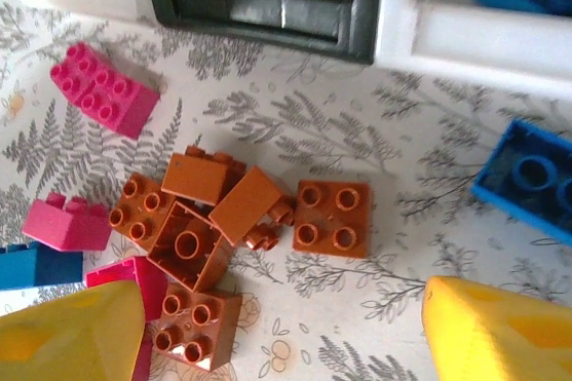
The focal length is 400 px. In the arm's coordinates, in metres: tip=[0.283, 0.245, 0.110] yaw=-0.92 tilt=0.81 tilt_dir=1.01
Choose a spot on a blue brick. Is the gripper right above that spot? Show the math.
Blue brick: pixel (547, 183)
Where the gripper would land: (355, 285)
Offset right in the image ~ 0.077 m
Offset up in the image ~ 0.035 m
Image right, in the arm's axes = (cos(yaw), sin(yaw)) = (cos(-0.92), sin(-0.92)) = (0.606, -0.796)
Image up, in the arm's axes = (-sin(yaw), cos(yaw)) = (0.796, 0.606)
Move = offset right * image right + offset up * image up = 0.077 * (0.606, -0.796) + 0.035 * (0.796, 0.606) = (0.075, -0.040) m
Goal = tip + move = (0.283, 0.245) + (0.075, -0.040) = (0.358, 0.205) m
Length of the move = sqrt(0.075**2 + (-0.040)**2) = 0.085 m
Lined up (within 0.02 m)? 0.085 >= 0.02, so no
